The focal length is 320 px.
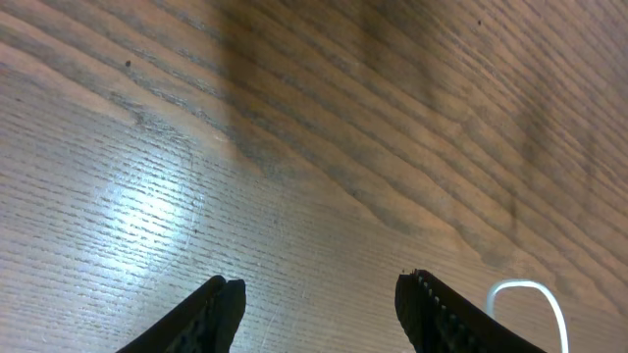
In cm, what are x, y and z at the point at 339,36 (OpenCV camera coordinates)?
(1.1, -6.6, 14.9)

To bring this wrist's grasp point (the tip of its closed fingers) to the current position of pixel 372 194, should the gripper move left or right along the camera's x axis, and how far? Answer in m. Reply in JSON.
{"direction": "right", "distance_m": 0.032}

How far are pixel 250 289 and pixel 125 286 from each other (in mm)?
64

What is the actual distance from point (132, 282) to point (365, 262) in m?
0.128

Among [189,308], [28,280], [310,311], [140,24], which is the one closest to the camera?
[189,308]

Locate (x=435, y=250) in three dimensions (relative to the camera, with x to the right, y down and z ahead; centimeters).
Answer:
(7.6, 4.7, 20.4)

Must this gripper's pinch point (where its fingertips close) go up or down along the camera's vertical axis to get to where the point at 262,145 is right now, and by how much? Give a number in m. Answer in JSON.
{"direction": "up", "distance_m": 0.049}

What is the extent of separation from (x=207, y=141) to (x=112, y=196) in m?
0.051

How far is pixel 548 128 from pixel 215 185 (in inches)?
7.88

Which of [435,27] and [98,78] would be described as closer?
[98,78]

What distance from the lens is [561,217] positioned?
223 millimetres

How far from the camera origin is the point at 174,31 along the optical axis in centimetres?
13.2

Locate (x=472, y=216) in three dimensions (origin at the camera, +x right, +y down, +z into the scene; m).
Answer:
(0.100, 0.025, 0.202)

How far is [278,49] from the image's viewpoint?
14.4 cm

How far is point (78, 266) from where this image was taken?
0.152 metres

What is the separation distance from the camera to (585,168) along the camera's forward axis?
21.4 cm

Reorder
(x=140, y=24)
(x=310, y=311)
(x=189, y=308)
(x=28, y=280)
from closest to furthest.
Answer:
1. (x=189, y=308)
2. (x=140, y=24)
3. (x=28, y=280)
4. (x=310, y=311)

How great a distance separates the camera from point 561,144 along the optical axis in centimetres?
20.3

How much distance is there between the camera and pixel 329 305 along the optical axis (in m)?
0.197

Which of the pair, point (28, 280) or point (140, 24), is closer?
point (140, 24)

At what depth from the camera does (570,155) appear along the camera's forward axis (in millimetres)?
207

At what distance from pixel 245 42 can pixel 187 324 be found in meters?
0.117

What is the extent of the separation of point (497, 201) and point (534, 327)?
0.131m

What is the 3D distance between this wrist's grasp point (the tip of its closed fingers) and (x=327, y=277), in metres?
0.098

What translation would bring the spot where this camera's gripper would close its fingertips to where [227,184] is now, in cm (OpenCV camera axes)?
(-4.3, -3.0, 6.3)

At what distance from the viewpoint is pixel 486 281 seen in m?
0.224

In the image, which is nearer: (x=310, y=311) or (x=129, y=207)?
(x=129, y=207)
